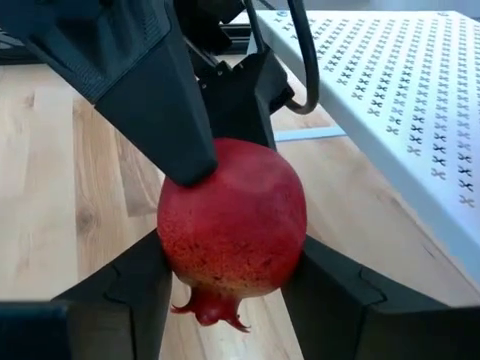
**Tell me the up/down offset of the red fruit at (232, 219) relative to the end effector's line of sight in the wrist image. A rough figure will do.**
19 mm up.

**Guess how far the red fruit at (232, 219) is from the lens. A rough figure will do.**
79 mm.

